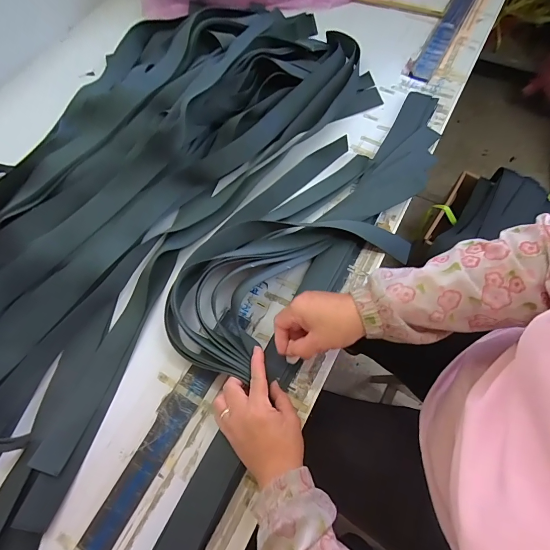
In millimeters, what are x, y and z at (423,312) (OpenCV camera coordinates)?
(153, 39, 342)

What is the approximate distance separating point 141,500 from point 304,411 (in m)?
0.224

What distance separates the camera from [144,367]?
0.473 m

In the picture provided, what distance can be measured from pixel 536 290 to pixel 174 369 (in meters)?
0.432

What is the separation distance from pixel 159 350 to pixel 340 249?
0.302 meters

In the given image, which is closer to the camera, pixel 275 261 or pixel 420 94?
pixel 275 261

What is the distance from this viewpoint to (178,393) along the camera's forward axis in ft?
1.471

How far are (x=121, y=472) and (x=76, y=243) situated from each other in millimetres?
324

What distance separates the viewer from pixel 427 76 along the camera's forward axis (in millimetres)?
668

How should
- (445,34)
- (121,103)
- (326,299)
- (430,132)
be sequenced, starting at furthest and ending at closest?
(445,34) → (430,132) → (121,103) → (326,299)

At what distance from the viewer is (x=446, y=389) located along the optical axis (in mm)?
419

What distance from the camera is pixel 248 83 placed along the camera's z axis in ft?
1.996

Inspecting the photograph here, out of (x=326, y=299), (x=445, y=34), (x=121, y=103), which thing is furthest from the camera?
(x=445, y=34)

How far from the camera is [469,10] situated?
29.12 inches

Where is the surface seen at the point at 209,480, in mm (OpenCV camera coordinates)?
(-111, 348, 563)

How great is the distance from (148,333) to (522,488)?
449mm

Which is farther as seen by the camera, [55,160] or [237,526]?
[55,160]

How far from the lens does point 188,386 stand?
45.2 cm

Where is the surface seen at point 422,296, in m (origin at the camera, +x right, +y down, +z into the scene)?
(0.152, 0.022, 0.343)

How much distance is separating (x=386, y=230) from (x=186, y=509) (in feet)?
1.796

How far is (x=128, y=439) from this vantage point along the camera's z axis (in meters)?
0.431

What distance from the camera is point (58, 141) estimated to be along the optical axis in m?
0.509

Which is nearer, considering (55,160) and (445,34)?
(55,160)
